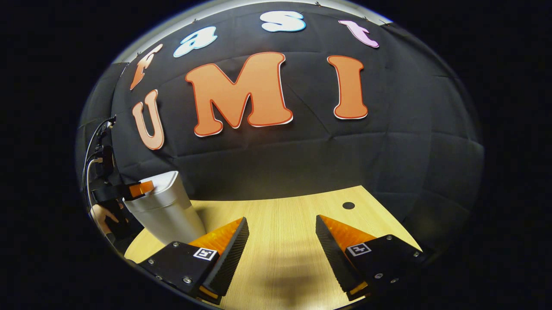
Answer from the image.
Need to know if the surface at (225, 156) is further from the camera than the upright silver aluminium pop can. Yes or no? can't see any upright silver aluminium pop can
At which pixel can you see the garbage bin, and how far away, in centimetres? (166, 210), 24.8 centimetres
